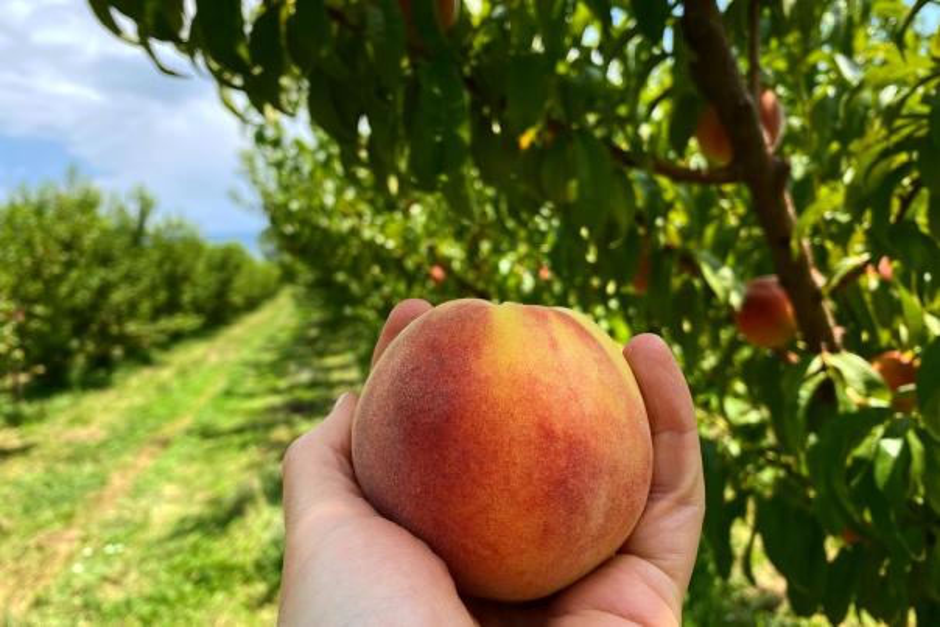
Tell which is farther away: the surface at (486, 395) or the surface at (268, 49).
The surface at (268, 49)
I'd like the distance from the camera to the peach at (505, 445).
26.3 centimetres
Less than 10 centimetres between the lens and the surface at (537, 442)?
No
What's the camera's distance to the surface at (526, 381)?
26.8 centimetres
